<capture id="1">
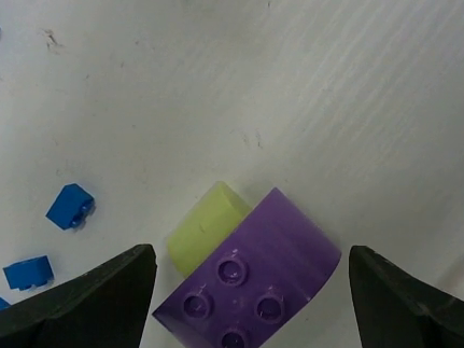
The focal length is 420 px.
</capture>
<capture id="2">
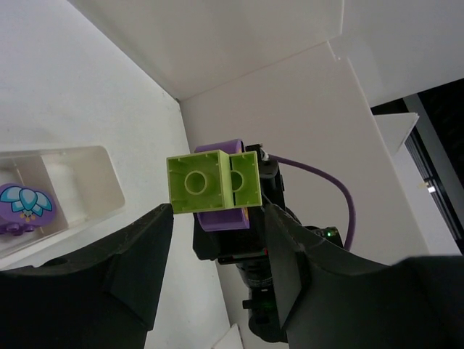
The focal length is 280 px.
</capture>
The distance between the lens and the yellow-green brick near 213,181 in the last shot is 15.4 cm.
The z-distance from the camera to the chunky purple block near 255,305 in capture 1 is 12.1 cm.
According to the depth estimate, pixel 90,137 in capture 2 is 45.3 cm from the camera.
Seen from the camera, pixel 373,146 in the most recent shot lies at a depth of 76.7 cm.
